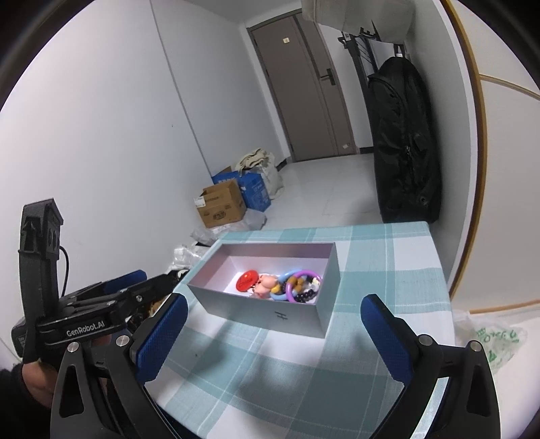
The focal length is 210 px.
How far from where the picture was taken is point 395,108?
0.31 m

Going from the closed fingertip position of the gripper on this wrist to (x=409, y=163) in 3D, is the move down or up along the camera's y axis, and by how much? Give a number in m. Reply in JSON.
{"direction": "up", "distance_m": 0.188}

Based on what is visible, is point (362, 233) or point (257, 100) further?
point (257, 100)

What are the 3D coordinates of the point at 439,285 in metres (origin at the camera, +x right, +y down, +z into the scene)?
(0.205, 0.063, 0.193)

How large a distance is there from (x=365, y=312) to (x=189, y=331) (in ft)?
0.86

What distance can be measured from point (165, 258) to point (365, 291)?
115.6cm

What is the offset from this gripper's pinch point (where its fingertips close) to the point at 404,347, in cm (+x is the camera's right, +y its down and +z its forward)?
(4.6, 0.5, -7.2)

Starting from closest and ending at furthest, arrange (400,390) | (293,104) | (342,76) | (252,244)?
1. (400,390)
2. (252,244)
3. (342,76)
4. (293,104)

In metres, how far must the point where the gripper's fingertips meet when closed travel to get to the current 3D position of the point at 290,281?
0.12

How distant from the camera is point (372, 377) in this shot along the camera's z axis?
14.6 cm

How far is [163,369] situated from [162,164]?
1.18 metres

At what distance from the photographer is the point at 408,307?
0.19 m

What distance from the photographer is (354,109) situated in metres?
1.90

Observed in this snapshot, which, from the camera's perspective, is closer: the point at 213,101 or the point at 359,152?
the point at 213,101

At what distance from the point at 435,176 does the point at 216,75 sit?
1.88 metres

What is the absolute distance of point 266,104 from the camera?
2.17 m

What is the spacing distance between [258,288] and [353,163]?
2.04 m

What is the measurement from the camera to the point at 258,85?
6.564 ft

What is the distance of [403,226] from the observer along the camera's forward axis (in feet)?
1.03

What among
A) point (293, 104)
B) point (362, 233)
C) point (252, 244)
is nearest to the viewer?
point (252, 244)

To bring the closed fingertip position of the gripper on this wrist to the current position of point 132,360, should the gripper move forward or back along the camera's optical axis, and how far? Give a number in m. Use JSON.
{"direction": "back", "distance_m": 0.077}

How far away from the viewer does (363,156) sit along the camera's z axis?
2074mm

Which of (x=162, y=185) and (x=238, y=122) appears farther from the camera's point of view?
(x=238, y=122)

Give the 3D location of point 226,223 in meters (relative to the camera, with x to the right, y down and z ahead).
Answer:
(-0.298, -0.072, 1.268)

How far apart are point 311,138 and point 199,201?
174.0 cm

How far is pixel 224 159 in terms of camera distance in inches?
62.04

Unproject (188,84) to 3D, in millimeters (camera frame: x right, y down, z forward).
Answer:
(-640, -1115, 1158)
